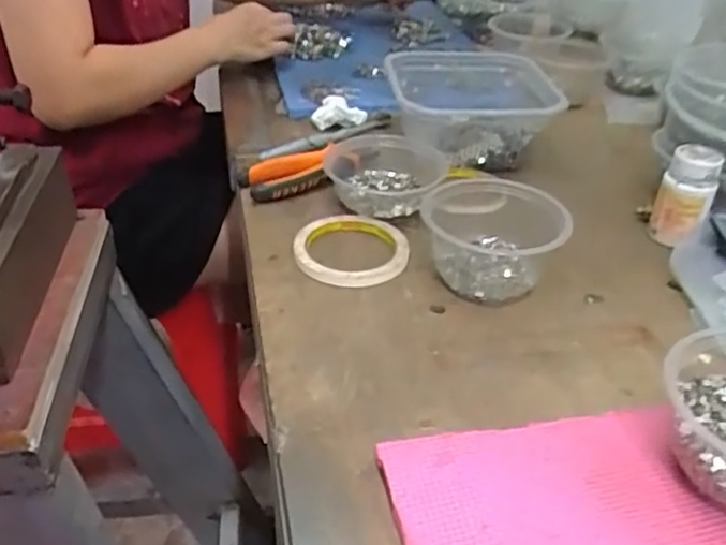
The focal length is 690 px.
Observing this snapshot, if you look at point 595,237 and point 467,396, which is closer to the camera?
point 467,396

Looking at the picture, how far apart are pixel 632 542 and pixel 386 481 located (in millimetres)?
136

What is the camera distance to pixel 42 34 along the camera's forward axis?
0.717m

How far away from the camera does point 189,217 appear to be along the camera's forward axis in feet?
3.057

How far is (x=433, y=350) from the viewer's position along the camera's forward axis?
1.649ft

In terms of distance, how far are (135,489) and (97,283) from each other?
1.503 ft

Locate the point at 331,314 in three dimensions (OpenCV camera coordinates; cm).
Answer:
(-2.4, 3.2, 53.1)

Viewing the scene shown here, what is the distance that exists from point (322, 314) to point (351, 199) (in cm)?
15.1

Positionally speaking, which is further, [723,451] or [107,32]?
[107,32]

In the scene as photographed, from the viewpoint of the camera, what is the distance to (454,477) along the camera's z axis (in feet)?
1.301

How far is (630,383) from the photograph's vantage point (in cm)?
48.0

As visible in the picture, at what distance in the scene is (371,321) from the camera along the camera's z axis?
20.75 inches

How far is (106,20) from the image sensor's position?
789mm

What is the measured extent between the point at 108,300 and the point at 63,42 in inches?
10.75

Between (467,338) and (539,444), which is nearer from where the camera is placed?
(539,444)

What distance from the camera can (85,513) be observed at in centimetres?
56.6

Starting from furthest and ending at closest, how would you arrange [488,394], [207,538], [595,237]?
[207,538] > [595,237] > [488,394]

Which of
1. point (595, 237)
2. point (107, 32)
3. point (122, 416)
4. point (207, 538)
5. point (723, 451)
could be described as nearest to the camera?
point (723, 451)

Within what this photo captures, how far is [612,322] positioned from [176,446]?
596 millimetres

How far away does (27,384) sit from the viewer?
51.9 cm

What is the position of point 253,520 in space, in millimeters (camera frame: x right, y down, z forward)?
(-174, 394, 1103)

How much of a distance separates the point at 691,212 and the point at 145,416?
654 millimetres

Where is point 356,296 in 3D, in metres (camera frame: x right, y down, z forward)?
(-0.005, 0.019, 0.552)
